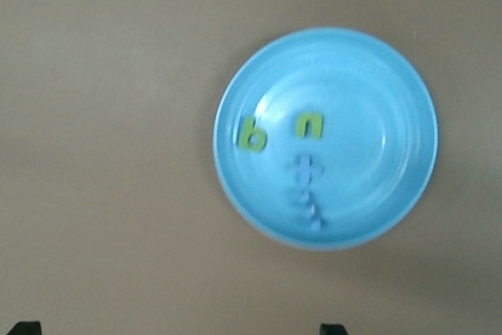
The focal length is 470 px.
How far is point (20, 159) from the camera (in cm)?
50.4
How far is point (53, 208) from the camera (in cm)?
50.5
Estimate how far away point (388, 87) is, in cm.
42.6
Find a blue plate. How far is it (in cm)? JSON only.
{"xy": [325, 125], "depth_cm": 44.6}
